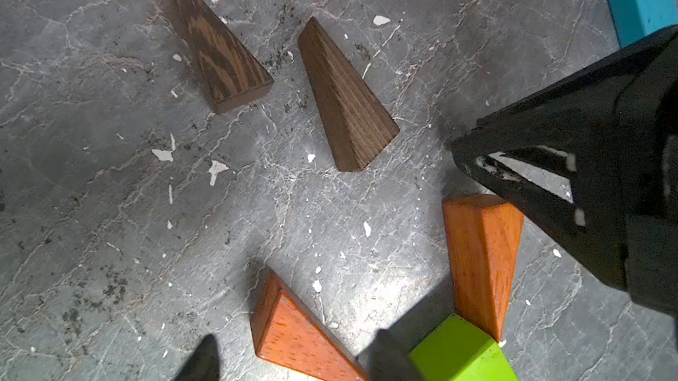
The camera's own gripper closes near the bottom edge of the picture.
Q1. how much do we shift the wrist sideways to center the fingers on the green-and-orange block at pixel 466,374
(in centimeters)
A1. right 7.4

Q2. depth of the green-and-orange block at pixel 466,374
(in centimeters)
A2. 15.1

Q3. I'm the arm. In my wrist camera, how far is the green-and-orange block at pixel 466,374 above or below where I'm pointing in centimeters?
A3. down 5.8

